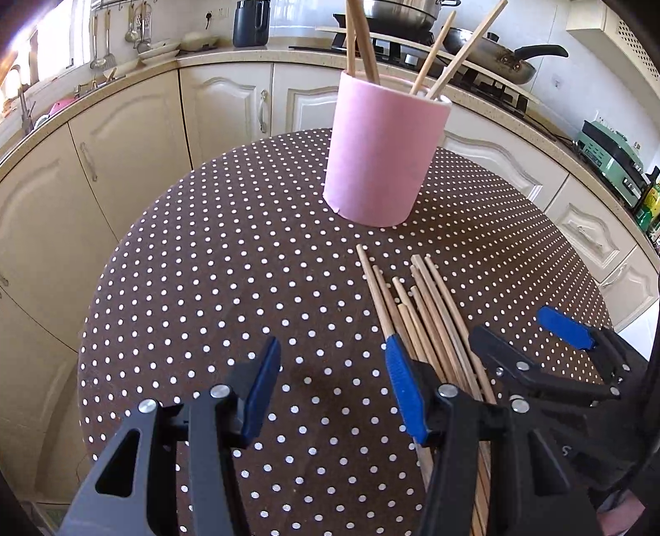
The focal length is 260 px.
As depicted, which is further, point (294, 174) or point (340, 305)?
point (294, 174)

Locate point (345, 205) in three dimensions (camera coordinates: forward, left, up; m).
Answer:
(0.195, -0.012, 0.048)

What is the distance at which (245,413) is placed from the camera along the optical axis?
0.218 ft

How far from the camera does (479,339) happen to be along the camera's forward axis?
0.346 ft

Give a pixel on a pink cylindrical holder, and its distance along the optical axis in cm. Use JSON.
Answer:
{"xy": [381, 152], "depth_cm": 15.1}

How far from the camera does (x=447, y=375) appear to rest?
130 millimetres

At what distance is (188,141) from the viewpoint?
81.2 cm

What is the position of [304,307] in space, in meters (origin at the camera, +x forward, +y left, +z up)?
(0.152, 0.015, -0.023)

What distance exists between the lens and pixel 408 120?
13.1 centimetres

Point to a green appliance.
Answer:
(612, 156)

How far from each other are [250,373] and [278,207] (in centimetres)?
14.9

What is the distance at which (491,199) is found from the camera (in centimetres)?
28.8

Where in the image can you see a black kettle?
(252, 22)

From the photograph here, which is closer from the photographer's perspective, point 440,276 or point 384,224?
point 440,276

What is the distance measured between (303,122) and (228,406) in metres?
0.72

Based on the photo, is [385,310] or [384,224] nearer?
[385,310]

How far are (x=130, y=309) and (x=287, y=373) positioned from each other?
0.12 metres

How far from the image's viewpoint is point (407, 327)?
14.9 centimetres

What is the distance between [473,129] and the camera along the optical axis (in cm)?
46.3

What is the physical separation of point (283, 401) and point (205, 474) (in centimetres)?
7.9

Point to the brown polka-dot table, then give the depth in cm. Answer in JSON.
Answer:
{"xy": [204, 269], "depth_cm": 15.9}
